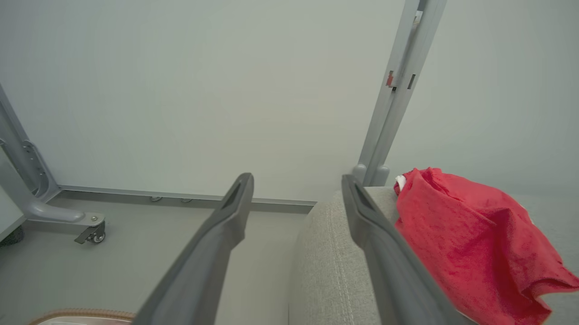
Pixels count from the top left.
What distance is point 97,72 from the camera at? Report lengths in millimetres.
503 millimetres

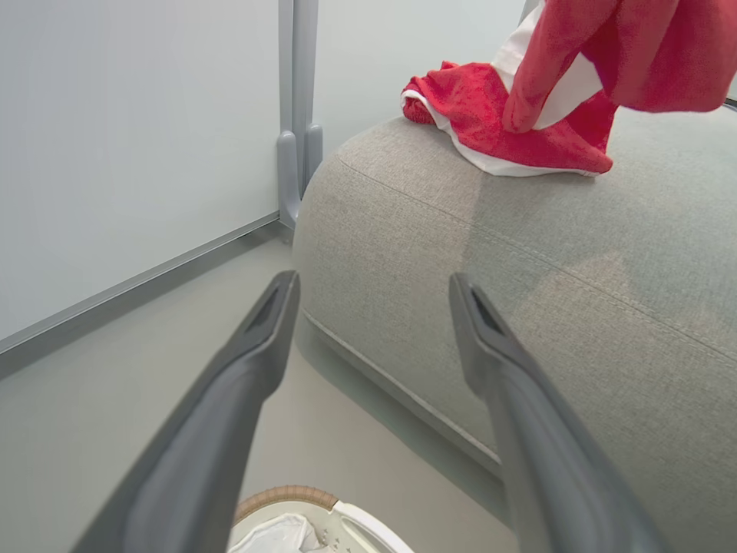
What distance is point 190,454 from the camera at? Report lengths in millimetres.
58 millimetres

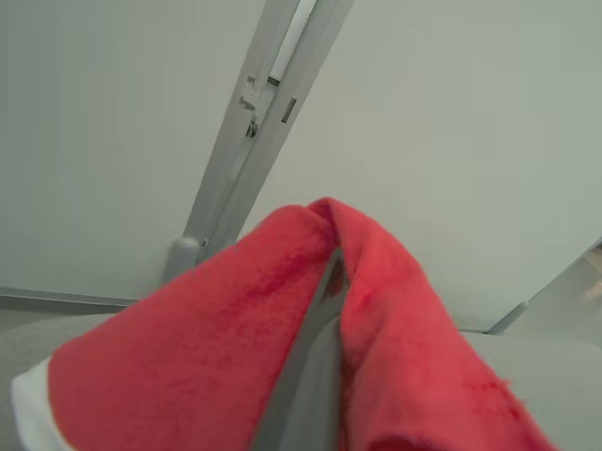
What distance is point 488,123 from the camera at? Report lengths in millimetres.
513 millimetres

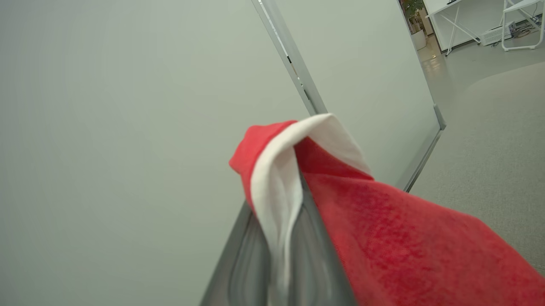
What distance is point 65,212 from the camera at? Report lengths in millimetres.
339 millimetres

